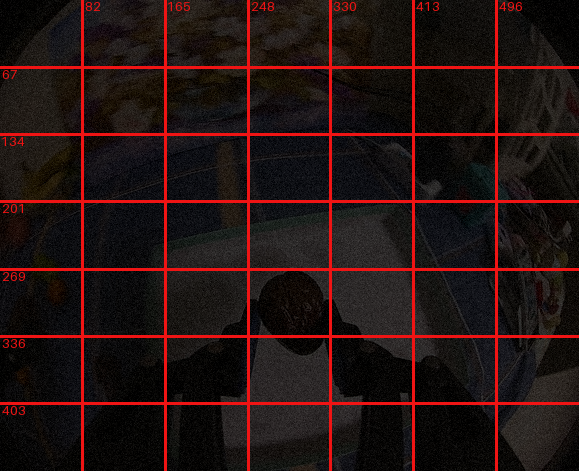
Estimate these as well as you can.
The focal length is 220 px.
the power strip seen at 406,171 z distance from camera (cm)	29.9
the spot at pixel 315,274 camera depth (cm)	23.4
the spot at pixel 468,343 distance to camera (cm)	18.7
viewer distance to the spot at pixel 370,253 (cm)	24.9
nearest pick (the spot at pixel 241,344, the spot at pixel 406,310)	spot at pixel 241,344
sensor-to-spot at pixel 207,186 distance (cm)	29.3
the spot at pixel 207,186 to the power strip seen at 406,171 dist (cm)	30.1
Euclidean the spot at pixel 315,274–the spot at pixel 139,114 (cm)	37.9
